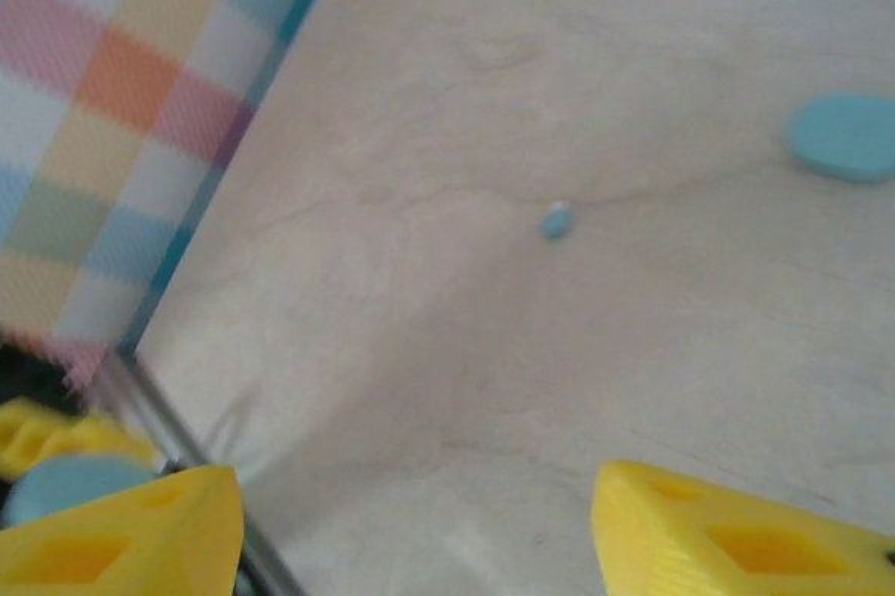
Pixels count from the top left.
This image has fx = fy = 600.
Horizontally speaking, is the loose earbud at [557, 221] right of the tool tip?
Yes.

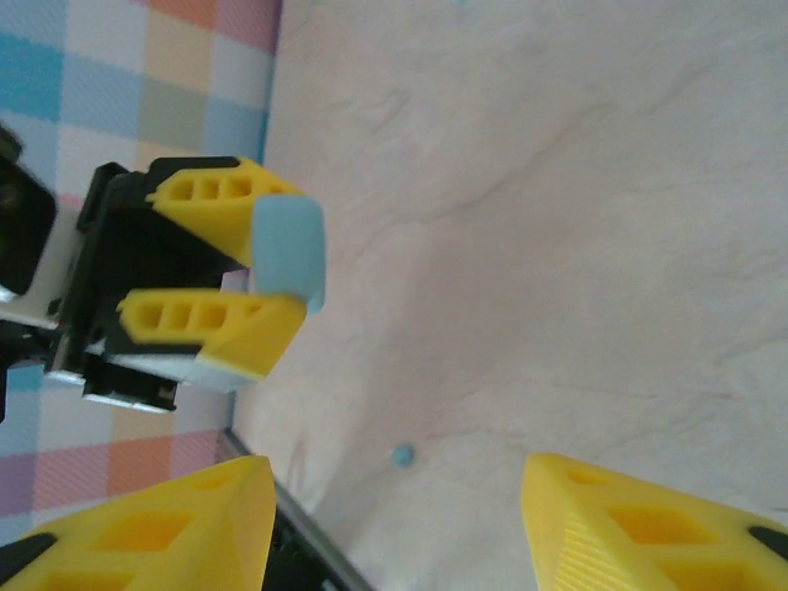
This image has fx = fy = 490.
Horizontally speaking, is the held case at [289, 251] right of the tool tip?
No.

